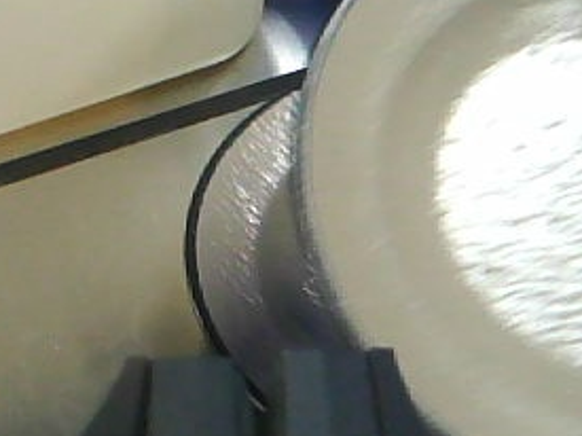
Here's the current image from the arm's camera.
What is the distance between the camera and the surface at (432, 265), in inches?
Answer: 13.4 in.
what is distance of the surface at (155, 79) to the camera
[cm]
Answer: 55.3 cm.
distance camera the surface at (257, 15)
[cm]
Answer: 56.6 cm.
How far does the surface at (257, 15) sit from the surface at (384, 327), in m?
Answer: 0.291 m.
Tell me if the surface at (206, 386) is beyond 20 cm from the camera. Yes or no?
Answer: No.
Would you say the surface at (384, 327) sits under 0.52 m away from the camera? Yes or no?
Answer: Yes.
